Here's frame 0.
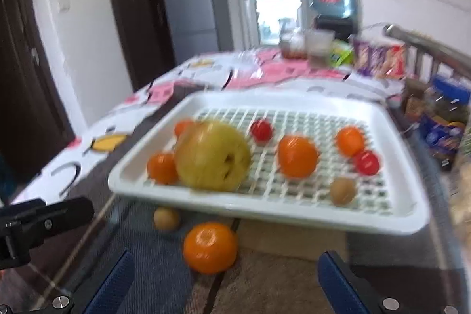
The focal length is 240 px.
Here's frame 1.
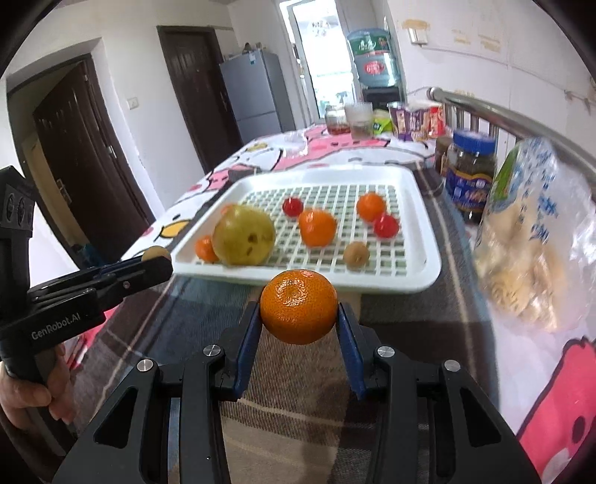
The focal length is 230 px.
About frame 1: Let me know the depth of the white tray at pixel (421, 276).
approx. 171 millimeters
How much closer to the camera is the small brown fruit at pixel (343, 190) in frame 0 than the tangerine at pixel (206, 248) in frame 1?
72 millimeters
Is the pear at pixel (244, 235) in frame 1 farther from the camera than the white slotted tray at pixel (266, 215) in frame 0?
yes
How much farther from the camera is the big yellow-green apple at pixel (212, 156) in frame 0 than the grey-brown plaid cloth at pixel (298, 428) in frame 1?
67 millimeters
